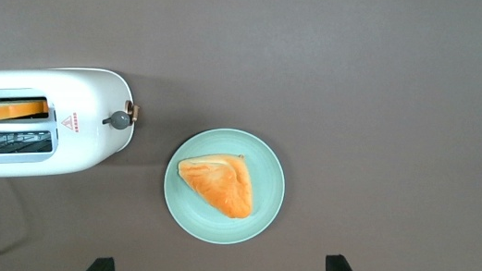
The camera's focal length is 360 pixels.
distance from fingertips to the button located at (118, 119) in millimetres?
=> approximately 344 millimeters
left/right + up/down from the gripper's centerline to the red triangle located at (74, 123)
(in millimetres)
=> 197 millimeters left and 28 millimeters up
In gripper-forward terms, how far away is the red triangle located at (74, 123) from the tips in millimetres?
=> approximately 274 millimeters
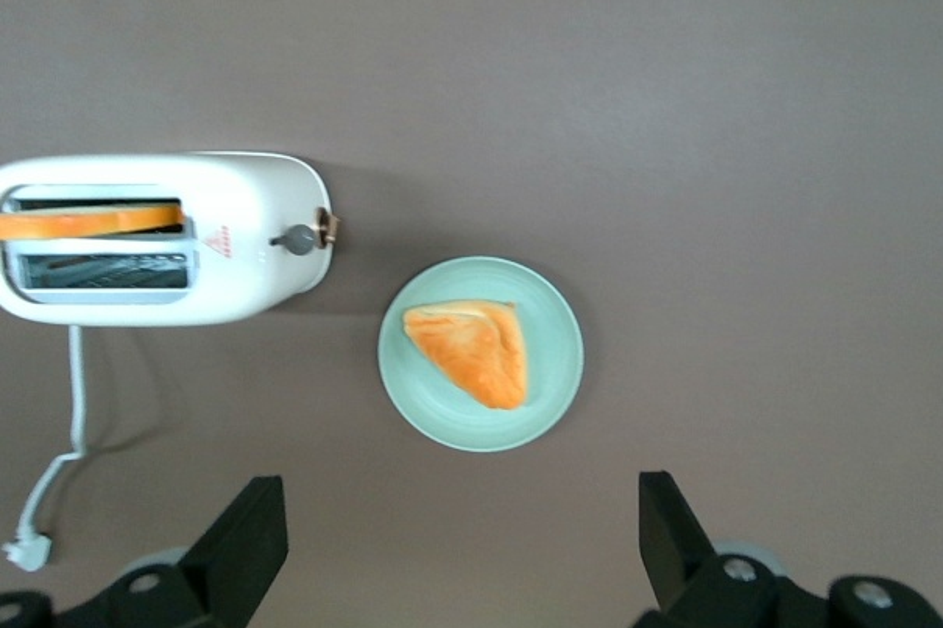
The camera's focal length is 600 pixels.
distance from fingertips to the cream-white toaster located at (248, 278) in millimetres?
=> approximately 341 millimeters
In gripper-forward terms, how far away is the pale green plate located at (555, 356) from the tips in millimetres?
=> approximately 436 millimeters
